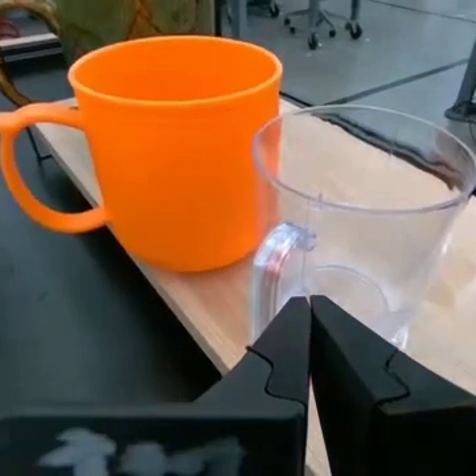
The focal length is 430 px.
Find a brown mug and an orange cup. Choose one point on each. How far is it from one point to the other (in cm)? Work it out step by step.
Brown mug: at (91, 24), depth ≈ 23.8 cm
Orange cup: at (179, 225), depth ≈ 18.0 cm
Difference across the image ≈ 13.0 cm
Depth difference = 23.8 − 18.0 = 5.8 cm
Straight-line distance = √(difference across the image² + depth difference²) = √(13.0² + 5.8²) = 14.2 cm
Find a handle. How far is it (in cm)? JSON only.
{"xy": [82, 222], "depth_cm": 20.0}
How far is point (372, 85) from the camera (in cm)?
274.1
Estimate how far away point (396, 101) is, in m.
2.565
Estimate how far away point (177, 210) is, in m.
0.175
